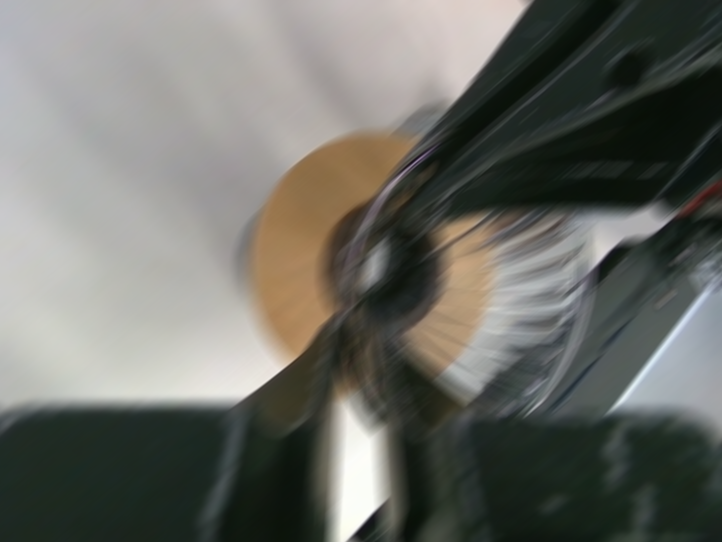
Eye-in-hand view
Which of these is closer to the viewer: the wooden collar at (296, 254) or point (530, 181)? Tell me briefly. Point (530, 181) is nearer the lens.
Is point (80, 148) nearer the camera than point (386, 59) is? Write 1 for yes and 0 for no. 1
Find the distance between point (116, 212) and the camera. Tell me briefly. Estimated at 277 millimeters.
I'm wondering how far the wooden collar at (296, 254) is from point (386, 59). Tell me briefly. Roughly 237 millimeters.
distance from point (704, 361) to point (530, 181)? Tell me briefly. Best guess: 563 millimeters.
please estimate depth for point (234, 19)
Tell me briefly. Around 301 millimeters.
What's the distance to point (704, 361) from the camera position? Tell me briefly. Approximately 544 millimeters.
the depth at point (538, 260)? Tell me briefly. The depth is 183 millimeters.
